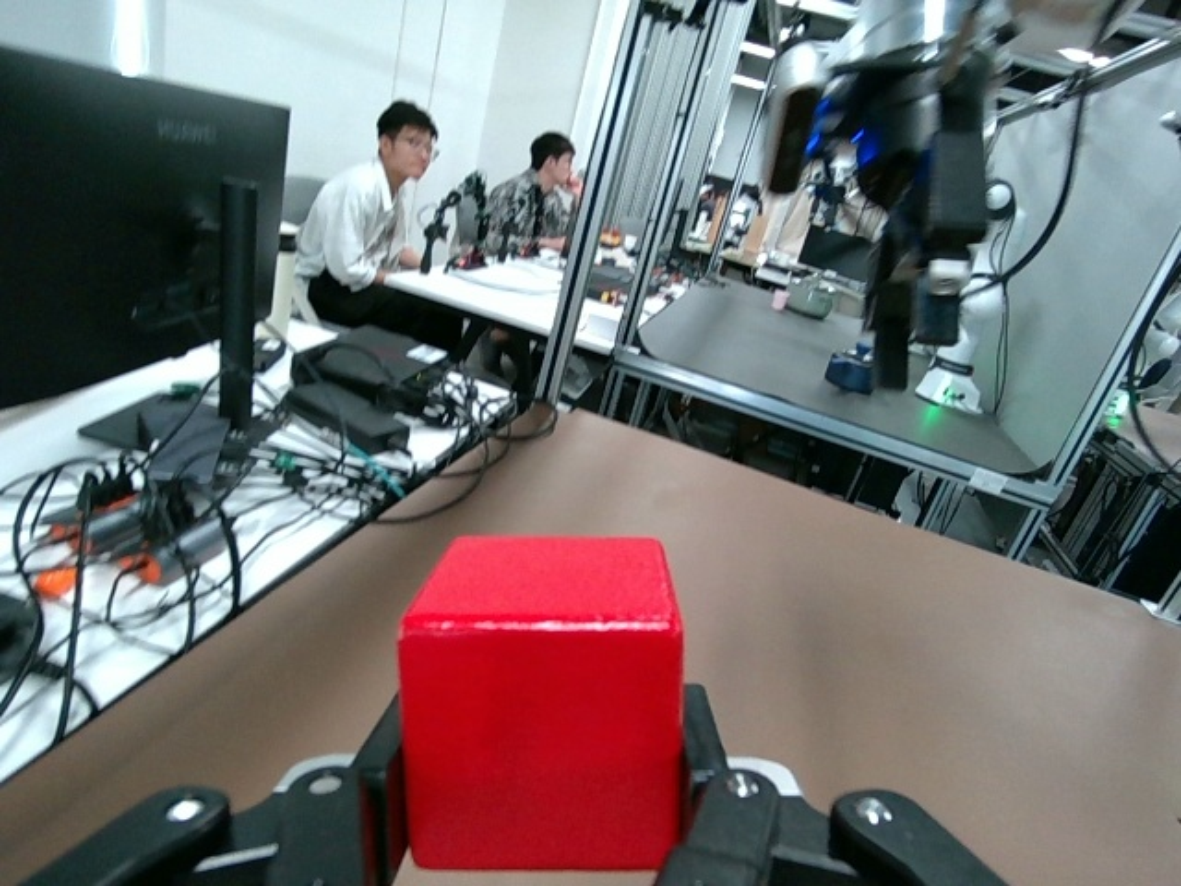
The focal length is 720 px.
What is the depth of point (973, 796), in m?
0.677
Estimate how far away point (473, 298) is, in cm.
237.2
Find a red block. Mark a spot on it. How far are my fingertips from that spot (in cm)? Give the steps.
Where the fingertips would meet: at (551, 721), depth ≈ 16.4 cm
Red block: at (539, 645), depth ≈ 12.2 cm
Forward = object depth - fingertip depth = 12.2 - 16.4 = -4.2 cm
Right of the fingertips ≈ 0.1 cm
Down from the fingertips ≈ -2.9 cm
Straight-line distance = √(forward² + right² + down²) = √((-4.2)² + 0.1² + (-2.9)²) = 5.1 cm
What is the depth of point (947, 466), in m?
1.956
